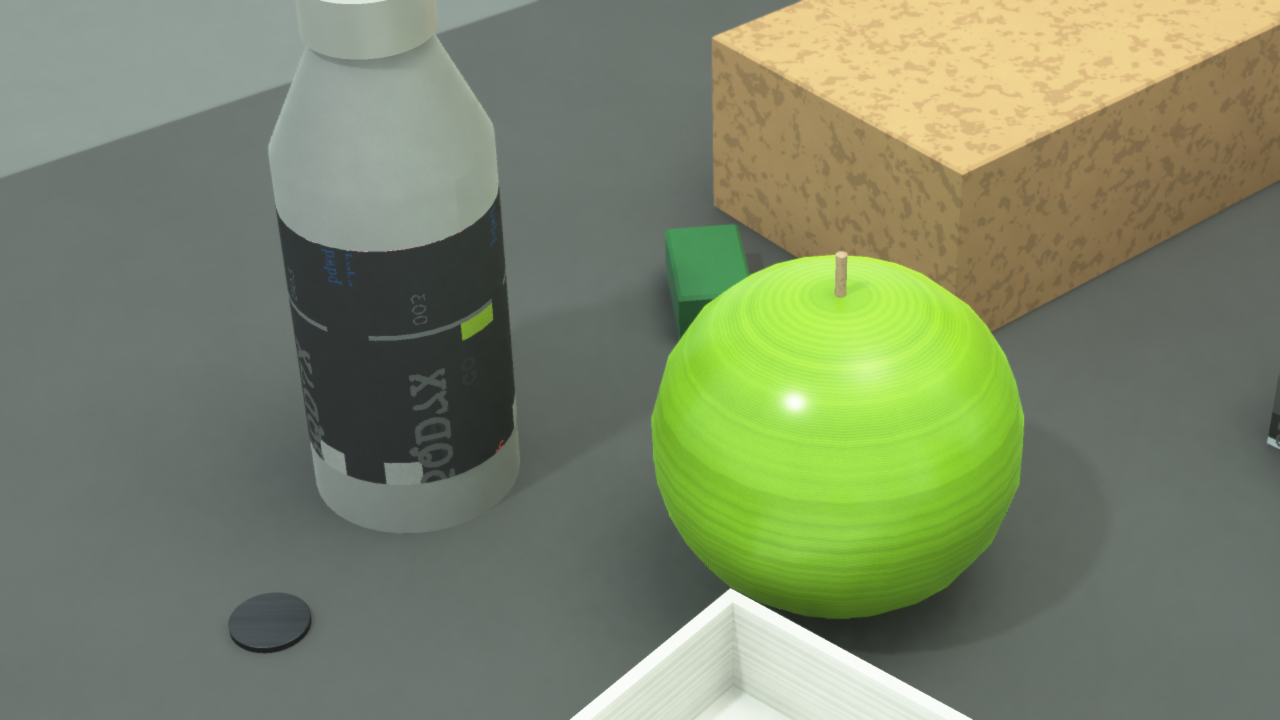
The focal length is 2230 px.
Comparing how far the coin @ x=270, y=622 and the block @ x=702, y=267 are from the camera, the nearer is the coin.
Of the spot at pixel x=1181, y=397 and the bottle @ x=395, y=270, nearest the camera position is the bottle @ x=395, y=270.
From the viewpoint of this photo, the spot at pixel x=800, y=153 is 60.7 centimetres away.
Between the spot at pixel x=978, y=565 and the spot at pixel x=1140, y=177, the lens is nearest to the spot at pixel x=978, y=565.
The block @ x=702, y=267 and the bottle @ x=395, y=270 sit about 12.9 centimetres from each other.
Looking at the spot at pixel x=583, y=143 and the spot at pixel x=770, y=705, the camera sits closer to the spot at pixel x=770, y=705.
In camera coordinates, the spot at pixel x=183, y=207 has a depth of 66.1 centimetres.
